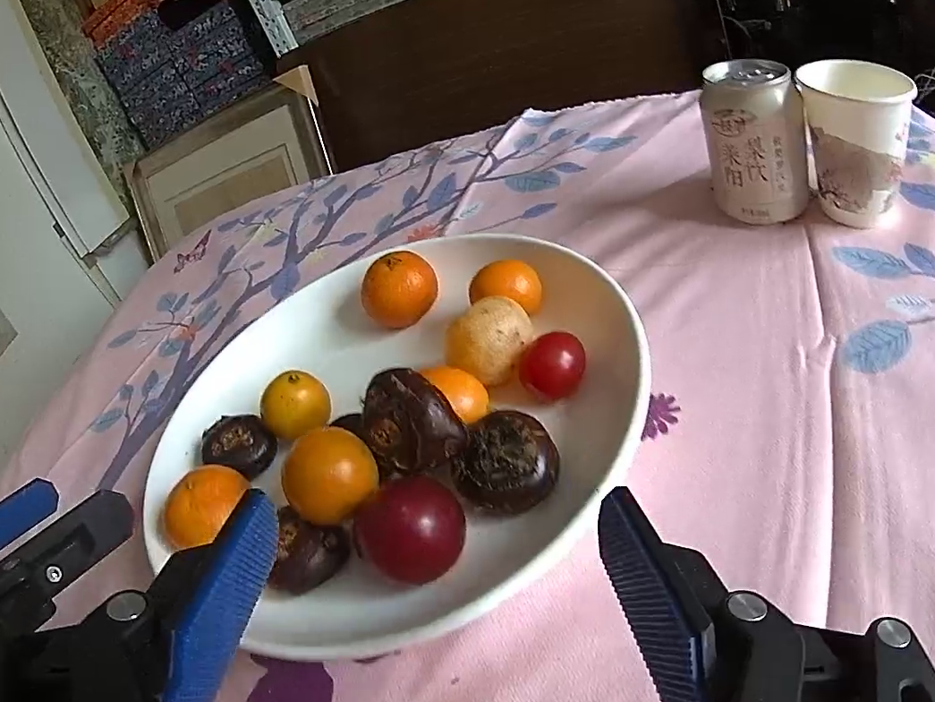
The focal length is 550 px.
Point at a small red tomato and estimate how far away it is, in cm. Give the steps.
Pixel: (551, 363)
Edge pixels: (537, 395), (571, 333)
Apparent size = √((571 − 537)² + (395 − 333)²) = 71 px
Real size ≈ 3.1 cm
Depth = focal length × real size / apparent size = 550 × 3.1 / 71 = 24.0 cm
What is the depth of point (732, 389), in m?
0.22
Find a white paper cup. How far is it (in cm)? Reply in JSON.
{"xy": [855, 139], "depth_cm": 21.2}
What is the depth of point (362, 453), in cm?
20.4
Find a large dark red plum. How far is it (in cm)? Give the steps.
Pixel: (411, 528)
Edge pixels: (375, 568), (452, 491)
Apparent size = √((452 − 375)² + (568 − 491)²) = 109 px
Real size ≈ 3.9 cm
Depth = focal length × real size / apparent size = 550 × 3.9 / 109 = 19.7 cm
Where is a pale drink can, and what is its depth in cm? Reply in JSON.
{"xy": [752, 139], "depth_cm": 25.2}
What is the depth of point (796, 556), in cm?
15.3
